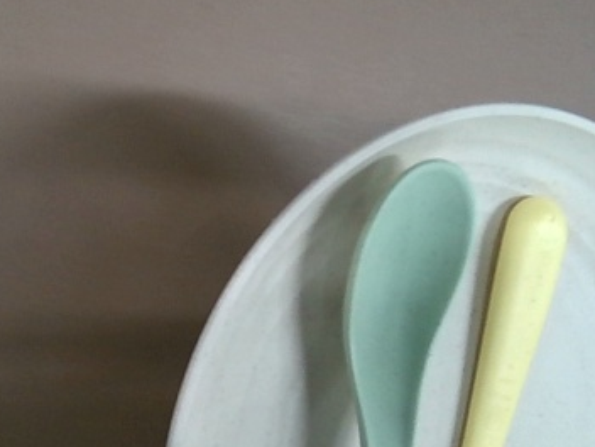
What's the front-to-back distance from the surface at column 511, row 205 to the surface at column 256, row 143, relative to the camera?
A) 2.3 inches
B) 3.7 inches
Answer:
B
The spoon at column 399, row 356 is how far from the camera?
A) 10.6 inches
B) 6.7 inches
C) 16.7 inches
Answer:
B
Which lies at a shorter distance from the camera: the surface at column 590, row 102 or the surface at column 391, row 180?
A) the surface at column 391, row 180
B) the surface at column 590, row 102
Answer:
A
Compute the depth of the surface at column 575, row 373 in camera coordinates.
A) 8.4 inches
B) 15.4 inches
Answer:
A
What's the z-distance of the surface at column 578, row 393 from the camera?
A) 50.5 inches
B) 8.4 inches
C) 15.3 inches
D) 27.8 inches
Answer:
B
